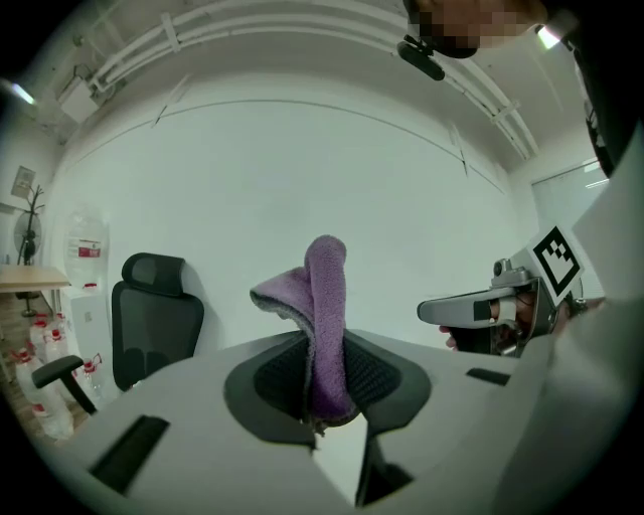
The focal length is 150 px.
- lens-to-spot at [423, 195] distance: 77.1 cm
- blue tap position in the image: Not in frame
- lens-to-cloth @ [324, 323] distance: 9.5 cm
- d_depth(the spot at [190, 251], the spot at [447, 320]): 43.6 cm
